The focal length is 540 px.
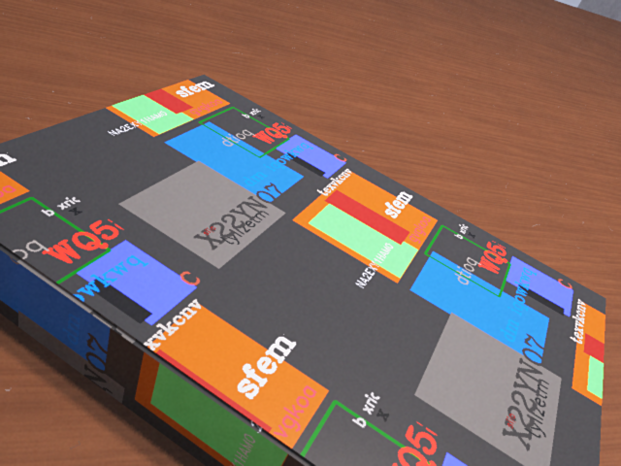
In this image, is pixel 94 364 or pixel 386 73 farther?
pixel 386 73

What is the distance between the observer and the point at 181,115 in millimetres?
217

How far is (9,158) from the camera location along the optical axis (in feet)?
0.54

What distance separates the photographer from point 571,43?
0.76m

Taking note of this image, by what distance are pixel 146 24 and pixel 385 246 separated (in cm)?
24.4

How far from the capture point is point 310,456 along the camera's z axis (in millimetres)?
121

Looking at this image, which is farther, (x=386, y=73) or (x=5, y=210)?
(x=386, y=73)

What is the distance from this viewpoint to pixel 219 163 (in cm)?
19.9

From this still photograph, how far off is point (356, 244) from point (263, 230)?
0.03 meters

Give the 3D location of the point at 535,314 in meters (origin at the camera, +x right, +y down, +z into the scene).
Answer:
(0.079, 0.029, 0.189)

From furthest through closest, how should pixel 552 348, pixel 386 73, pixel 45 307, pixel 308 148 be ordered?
pixel 386 73 → pixel 308 148 → pixel 552 348 → pixel 45 307

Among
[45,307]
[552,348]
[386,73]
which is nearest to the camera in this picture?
[45,307]

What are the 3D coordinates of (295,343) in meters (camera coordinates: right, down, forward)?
(-0.004, 0.030, 0.145)

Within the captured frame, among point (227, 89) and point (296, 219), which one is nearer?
point (296, 219)

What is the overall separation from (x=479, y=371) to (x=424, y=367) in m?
0.02

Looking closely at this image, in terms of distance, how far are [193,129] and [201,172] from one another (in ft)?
0.10

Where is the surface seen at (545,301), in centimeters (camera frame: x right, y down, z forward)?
(8.6, 2.5, 19.7)

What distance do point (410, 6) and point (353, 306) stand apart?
1.790ft

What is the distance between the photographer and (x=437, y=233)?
0.21 m

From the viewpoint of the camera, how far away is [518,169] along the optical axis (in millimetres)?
353

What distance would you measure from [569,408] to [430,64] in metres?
0.37

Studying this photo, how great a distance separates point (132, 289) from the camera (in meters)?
0.14

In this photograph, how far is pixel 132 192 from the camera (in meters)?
0.17
